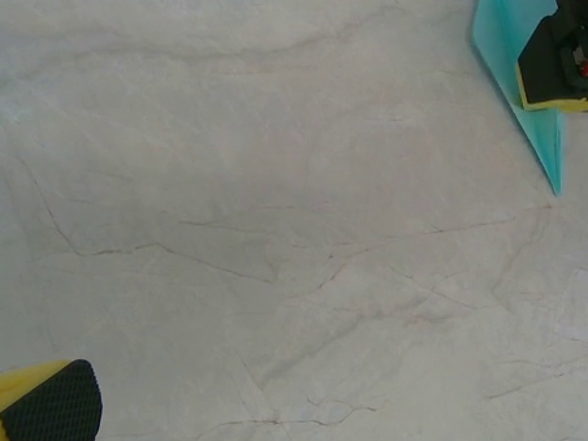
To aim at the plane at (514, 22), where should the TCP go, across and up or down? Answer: 5.3 in to the right and 0.7 in up, roughly.
